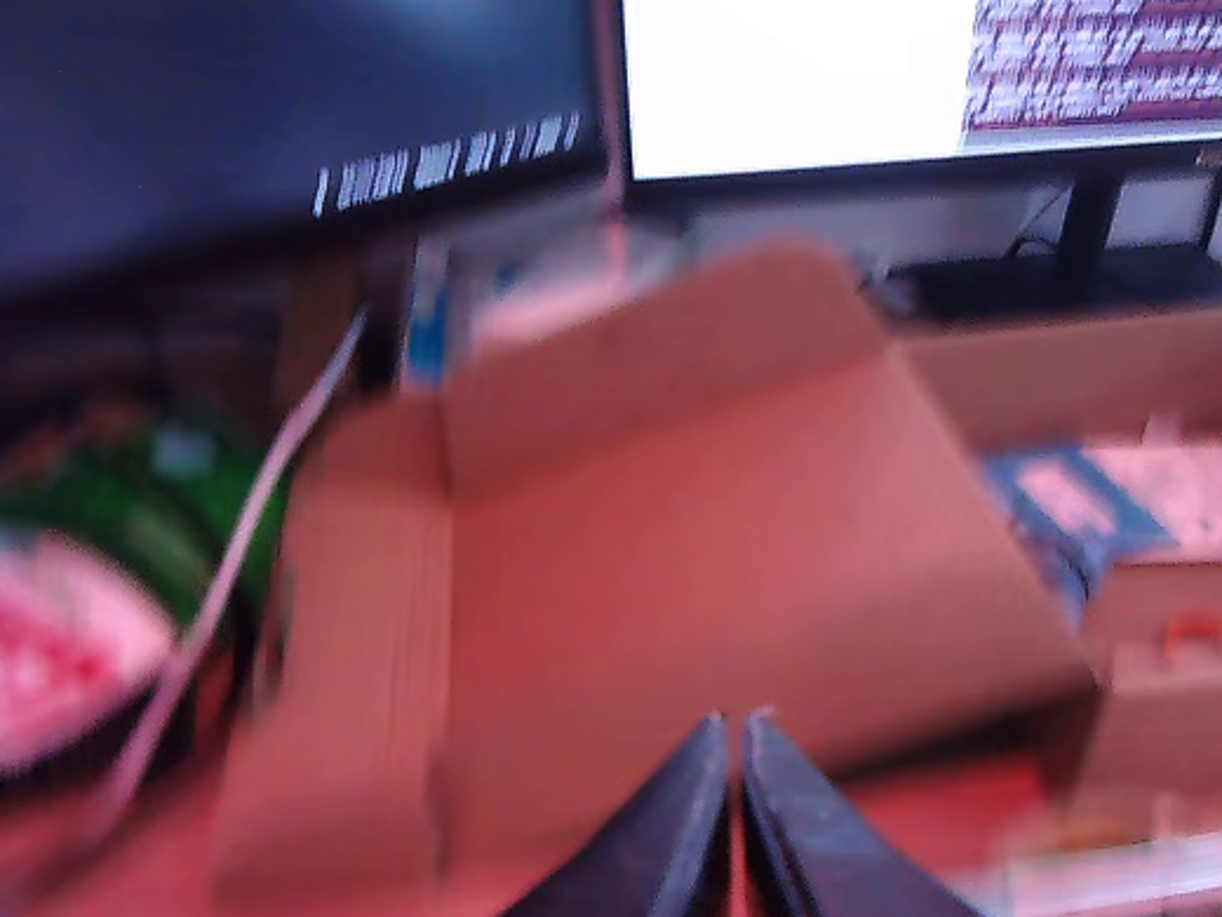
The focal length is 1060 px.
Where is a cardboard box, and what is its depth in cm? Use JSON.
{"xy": [685, 506], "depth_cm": 40.6}
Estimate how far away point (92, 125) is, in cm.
32.1
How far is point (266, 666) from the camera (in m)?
0.35
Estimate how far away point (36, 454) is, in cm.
45.3
